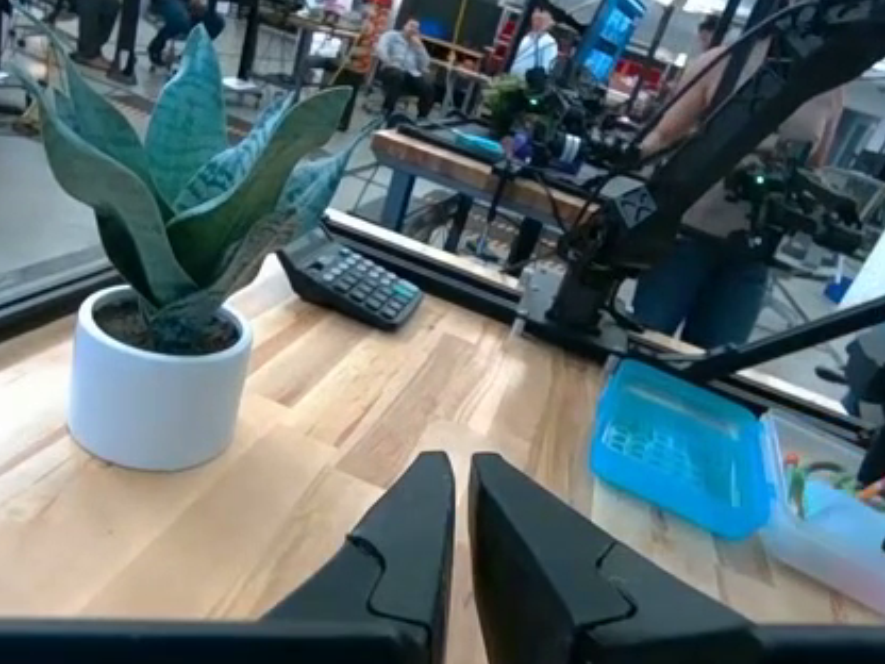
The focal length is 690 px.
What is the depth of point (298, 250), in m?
0.707
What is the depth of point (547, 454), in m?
0.551
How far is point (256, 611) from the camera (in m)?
0.330
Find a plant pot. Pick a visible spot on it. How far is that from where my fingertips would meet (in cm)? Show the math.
Where the fingertips would meet: at (473, 489), depth: about 11.0 cm
Plant pot: at (152, 401), depth: about 37.3 cm
Forward = object depth - fingertip depth = 37.3 - 11.0 = 26.3 cm
Right of the fingertips: about -14.9 cm
Down from the fingertips: about -0.2 cm
Straight-line distance = sqrt(forward^2 + right^2 + down^2) = sqrt(26.3^2 + (-14.9)^2 + (-0.2)^2) = 30.2 cm
